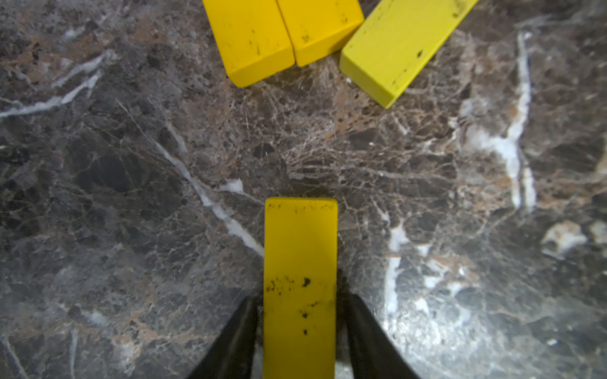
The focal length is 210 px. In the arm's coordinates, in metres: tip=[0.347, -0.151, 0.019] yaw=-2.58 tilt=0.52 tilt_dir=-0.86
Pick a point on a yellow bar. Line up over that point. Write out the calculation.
Yellow bar: at (301, 245)
Going straight down, the gripper lands at: (298, 303)
Error right in the picture ≈ 0.002 m
Error up in the picture ≈ 0.026 m
Picture right, in the arm's axes = (cos(yaw), sin(yaw)) = (cos(-2.58), sin(-2.58)) = (-0.846, -0.533)
Picture up, in the arm's axes = (-sin(yaw), cos(yaw)) = (0.533, -0.846)
Move = error right × picture right + error up × picture up = 0.002 × (-0.846, -0.533) + 0.026 × (0.533, -0.846) = (0.012, -0.023) m
New position = tip + move = (0.347, -0.151) + (0.012, -0.023) = (0.359, -0.174) m
Length of the move = √(0.012² + (-0.023)²) = 0.026 m
Already lined up (within 0.02 m)? 0.026 ≥ 0.02, so no
